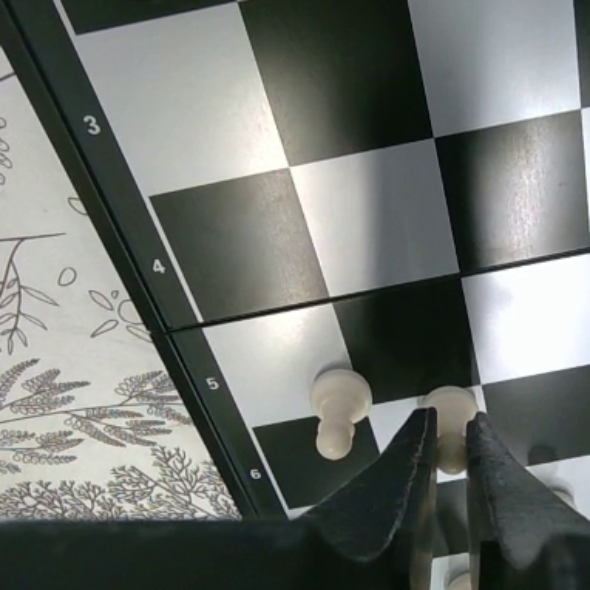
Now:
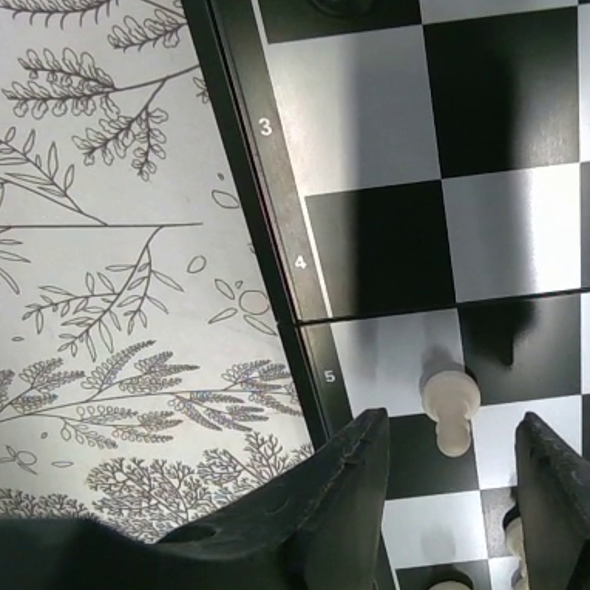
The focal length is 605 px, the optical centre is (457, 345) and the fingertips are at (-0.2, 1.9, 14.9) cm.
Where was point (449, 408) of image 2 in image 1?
[334, 408]
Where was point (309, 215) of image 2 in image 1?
[158, 216]
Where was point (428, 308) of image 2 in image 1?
[304, 304]
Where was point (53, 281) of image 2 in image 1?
out of view
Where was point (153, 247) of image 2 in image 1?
[18, 262]
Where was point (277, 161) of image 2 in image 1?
[111, 160]
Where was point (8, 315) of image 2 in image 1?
out of view
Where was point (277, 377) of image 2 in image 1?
[172, 388]
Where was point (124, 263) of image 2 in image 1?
out of view
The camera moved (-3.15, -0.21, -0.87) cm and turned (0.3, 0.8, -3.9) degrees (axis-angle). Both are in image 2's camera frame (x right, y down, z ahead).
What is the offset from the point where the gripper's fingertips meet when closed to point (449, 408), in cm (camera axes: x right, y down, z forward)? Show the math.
In image 1: (334, 408)
Lens distortion: small
Without the rotation = (334, 408) rotated by (-0.3, -0.8, 3.9) degrees = (321, 403)
Parallax in x = 321 − 449 = -128 px
Pixels from centre = 321 − 457 = -136 px
Depth = (focal length × move right − pixels from centre × move ahead) ÷ parallax = (605 × (-3.15) − (-136) × (-0.87)) ÷ (-128) = (-1905.75 − 118.32) ÷ (-128) = -2024.07 ÷ (-128) = 15.8 cm
Right of the camera = (x − centre x) × depth ÷ focal length = (449 − 457) × 15.8 ÷ 605 = -0.2 cm
Down from the camera = (y − centre y) × depth ÷ focal length = (408 − 345) × 15.8 ÷ 605 = 1.6 cm
Offset = (right, down, depth) − fingertips = (-0.2, 1.6, 15.8) − (-0.2, 1.9, 14.9) = (0.0, -0.3, 0.9) cm
Is that point where the fingertips would close? maybe
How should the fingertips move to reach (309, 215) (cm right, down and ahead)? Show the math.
In image 1: (158, 216)
Lens distortion: small
Without the rotation = (158, 216) rotated by (-0.3, -0.8, 3.9) degrees = (157, 198)
Parallax in x = 157 − 309 = -152 px
Pixels from centre = 157 − 457 = -300 px
Depth = (focal length × move right − pixels from centre × move ahead) ÷ parallax = (605 × (-3.15) − (-300) × (-0.87)) ÷ (-152) = (-1905.75 − 261) ÷ (-152) = -2166.75 ÷ (-152) = 14.3 cm
Right of the camera = (x − centre x) × depth ÷ focal length = (309 − 457) × 14.3 ÷ 605 = -3.5 cm
Down from the camera = (y − centre y) × depth ÷ focal length = (215 − 345) × 14.3 ÷ 605 = -3.1 cm
Offset = (right, down, depth) − fingertips = (-3.5, -3.1, 14.3) − (-0.2, 1.9, 14.9) = (-3.3, -5.0, -0.6) cm
Is that point where the fingertips would close? no
